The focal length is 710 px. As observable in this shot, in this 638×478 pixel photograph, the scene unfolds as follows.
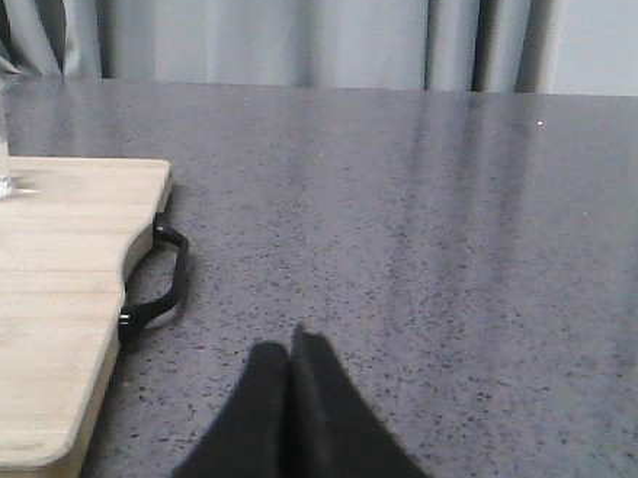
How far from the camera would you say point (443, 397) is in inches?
10.87

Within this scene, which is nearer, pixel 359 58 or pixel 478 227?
pixel 478 227

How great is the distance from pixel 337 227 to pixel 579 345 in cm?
15.3

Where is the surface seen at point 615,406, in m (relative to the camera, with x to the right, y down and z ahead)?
(0.112, 0.063, 0.278)

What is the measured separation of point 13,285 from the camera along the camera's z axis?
0.978 feet

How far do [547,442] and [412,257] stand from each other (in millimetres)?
145

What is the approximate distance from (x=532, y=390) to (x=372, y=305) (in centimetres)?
8.2

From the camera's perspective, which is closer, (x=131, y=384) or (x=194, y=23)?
(x=131, y=384)

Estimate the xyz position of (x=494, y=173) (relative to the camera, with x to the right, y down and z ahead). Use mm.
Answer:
(127, -48, 518)

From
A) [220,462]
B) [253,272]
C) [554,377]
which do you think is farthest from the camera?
[253,272]

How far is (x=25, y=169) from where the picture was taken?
43.2cm

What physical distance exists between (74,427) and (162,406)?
0.149 ft

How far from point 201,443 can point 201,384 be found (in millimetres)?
194

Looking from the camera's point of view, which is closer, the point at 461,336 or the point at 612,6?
the point at 461,336

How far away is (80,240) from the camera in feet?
1.121

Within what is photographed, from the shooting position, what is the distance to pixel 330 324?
1.044ft

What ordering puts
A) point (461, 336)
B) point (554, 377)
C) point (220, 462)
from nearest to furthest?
point (220, 462), point (554, 377), point (461, 336)

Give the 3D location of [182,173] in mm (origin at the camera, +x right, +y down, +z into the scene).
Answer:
(-95, -45, 488)

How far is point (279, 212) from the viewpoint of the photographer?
0.434 metres

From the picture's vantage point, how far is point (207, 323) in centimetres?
31.3

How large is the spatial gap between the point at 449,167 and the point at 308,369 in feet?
1.452

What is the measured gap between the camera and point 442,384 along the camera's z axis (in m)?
0.284

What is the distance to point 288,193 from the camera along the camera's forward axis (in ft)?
1.519
